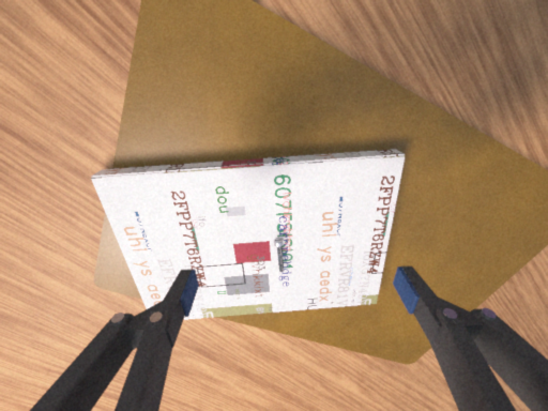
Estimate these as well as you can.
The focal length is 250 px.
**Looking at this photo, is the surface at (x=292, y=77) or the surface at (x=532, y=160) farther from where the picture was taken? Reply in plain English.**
The surface at (x=532, y=160) is the farther one.

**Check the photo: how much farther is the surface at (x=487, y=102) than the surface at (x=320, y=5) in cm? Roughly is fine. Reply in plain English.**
Estimated 3cm.

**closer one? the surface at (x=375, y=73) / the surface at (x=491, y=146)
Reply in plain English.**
The surface at (x=375, y=73) is nearer the lens.

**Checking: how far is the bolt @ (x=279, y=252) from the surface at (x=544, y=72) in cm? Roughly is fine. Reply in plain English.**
It's about 21cm.

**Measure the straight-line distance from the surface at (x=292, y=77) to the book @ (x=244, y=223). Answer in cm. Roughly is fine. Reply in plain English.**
10cm or so.

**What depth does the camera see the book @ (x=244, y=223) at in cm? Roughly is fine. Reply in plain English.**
It's 18cm away.

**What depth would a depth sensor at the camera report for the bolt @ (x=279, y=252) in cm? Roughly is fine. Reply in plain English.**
Roughly 19cm from the viewpoint.

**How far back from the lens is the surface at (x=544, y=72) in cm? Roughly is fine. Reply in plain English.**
Its depth is about 16cm.

